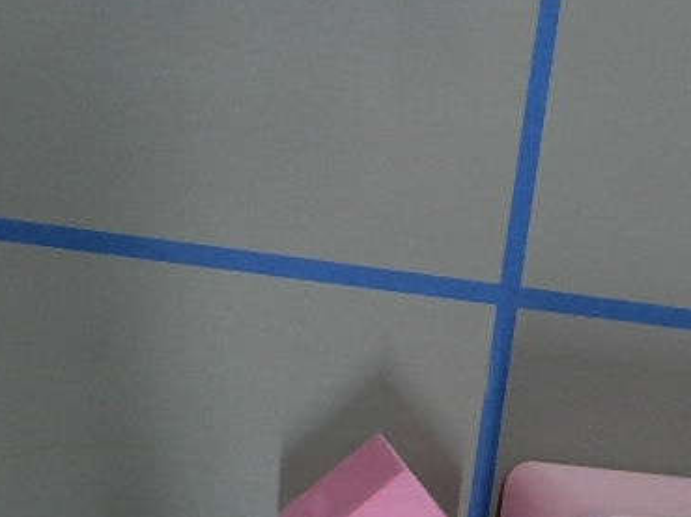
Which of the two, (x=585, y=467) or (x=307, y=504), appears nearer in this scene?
(x=307, y=504)

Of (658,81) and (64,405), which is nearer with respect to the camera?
(64,405)

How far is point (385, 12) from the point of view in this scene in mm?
392

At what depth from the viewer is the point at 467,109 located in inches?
15.77

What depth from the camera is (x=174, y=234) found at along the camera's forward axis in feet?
1.27

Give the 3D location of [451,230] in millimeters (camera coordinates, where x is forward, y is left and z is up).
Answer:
(404, -49, 13)

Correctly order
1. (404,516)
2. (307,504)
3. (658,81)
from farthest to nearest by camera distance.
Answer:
(658,81) > (307,504) > (404,516)

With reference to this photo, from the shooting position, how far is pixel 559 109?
0.41 m

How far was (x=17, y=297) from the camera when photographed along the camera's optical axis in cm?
38.0

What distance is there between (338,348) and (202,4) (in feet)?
0.55

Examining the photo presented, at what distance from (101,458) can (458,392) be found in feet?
0.54

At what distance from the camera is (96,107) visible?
378 mm

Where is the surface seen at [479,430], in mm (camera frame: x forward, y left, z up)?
(413, -62, -80)

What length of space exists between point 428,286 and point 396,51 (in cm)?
11.0

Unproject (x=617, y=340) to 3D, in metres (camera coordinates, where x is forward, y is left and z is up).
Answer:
(0.419, -0.128, -0.038)

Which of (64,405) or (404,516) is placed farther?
(64,405)

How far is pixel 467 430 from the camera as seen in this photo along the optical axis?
1.351ft

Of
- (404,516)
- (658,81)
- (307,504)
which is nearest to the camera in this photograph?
(404,516)

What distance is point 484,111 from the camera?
1.317ft

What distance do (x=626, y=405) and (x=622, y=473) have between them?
0.03 meters

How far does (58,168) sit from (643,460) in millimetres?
305

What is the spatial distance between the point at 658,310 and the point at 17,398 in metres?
0.30

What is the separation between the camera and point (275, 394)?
1.307 ft
